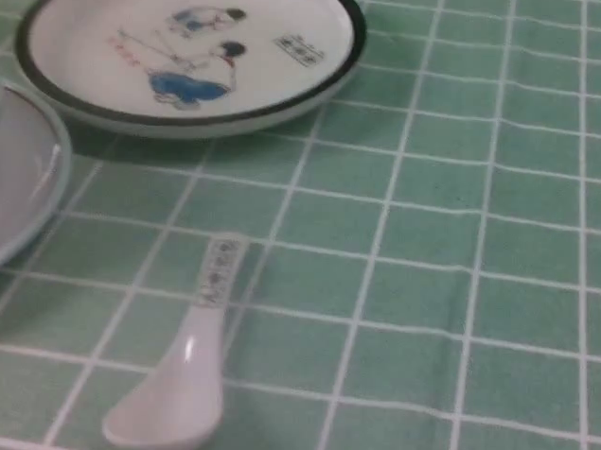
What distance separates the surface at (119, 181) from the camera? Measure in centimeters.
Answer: 42 centimetres
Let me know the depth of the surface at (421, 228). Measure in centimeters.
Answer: 40 centimetres
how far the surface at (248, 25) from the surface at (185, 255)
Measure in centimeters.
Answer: 19 centimetres
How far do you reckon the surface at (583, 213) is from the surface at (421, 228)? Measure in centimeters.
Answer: 8 centimetres
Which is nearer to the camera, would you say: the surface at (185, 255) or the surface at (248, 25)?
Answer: the surface at (185, 255)
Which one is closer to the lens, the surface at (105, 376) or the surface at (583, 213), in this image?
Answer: the surface at (105, 376)
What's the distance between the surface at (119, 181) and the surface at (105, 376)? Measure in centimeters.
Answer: 12 centimetres
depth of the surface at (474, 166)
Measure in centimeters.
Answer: 43 centimetres
